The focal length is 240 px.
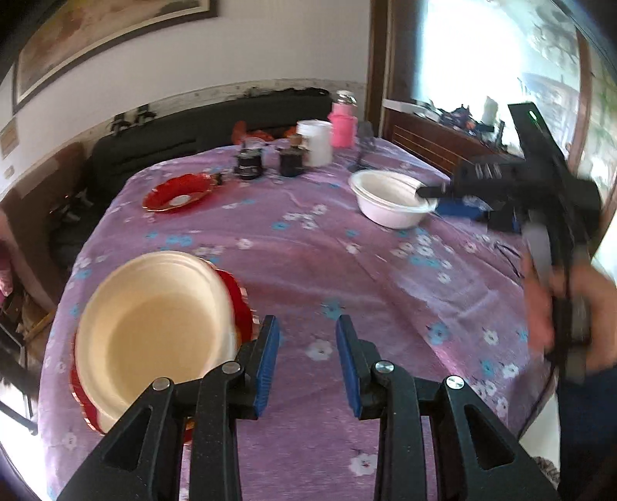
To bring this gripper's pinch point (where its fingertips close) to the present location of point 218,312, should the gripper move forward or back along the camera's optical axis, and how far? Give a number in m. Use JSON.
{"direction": "forward", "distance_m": 0.023}

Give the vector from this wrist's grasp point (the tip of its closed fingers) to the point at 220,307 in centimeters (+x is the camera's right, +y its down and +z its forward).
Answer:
(-6.1, -0.1, 2.5)

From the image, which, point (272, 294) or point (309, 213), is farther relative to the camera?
point (309, 213)

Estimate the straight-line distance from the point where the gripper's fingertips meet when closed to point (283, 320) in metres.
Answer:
0.116

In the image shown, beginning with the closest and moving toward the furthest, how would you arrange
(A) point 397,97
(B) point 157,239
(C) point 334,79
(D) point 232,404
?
1. (D) point 232,404
2. (B) point 157,239
3. (A) point 397,97
4. (C) point 334,79

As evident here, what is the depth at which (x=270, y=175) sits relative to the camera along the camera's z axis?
514mm

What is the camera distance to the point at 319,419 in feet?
0.540

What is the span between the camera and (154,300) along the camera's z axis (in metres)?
0.188

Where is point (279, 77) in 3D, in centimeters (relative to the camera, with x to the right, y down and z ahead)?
(-21.3, -135.2, 136.2)

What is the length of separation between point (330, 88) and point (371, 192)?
67.09 inches

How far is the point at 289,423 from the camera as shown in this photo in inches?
6.34

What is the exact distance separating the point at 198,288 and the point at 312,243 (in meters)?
0.189

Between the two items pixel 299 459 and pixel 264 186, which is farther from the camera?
pixel 264 186

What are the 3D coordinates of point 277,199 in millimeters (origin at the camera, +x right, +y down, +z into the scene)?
(-55, -110, 422)

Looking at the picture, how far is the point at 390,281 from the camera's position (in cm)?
28.2

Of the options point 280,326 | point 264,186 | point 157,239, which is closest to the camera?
point 280,326

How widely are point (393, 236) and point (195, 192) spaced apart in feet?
1.324

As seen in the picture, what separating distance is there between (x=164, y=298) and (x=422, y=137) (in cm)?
142.1

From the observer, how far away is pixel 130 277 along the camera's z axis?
0.562 ft

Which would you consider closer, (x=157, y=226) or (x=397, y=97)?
(x=157, y=226)

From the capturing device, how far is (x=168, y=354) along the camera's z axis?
0.166 meters

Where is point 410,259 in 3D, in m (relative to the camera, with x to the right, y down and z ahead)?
(0.144, -0.001, 0.314)

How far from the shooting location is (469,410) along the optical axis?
5.0 cm

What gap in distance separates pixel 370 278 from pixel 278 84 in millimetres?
1758

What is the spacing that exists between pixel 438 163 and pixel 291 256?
3.797 ft

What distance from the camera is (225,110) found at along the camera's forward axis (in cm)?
124.4

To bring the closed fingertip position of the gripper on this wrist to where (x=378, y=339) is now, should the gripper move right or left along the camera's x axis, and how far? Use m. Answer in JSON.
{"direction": "right", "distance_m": 0.071}
